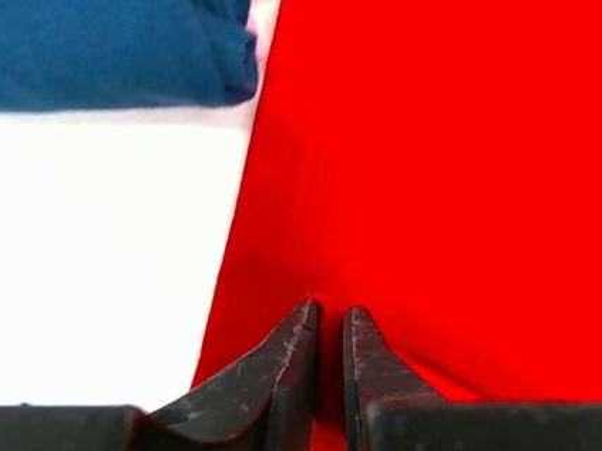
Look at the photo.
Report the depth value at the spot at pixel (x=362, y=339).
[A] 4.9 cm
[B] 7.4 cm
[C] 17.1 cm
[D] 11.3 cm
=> [D] 11.3 cm
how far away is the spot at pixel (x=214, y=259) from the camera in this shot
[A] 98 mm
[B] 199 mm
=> [B] 199 mm
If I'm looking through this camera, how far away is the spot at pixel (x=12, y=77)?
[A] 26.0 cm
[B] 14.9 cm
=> [B] 14.9 cm
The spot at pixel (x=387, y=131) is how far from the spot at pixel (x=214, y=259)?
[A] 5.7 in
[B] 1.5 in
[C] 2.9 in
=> [C] 2.9 in
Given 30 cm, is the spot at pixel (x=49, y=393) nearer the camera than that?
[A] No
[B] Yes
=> [B] Yes
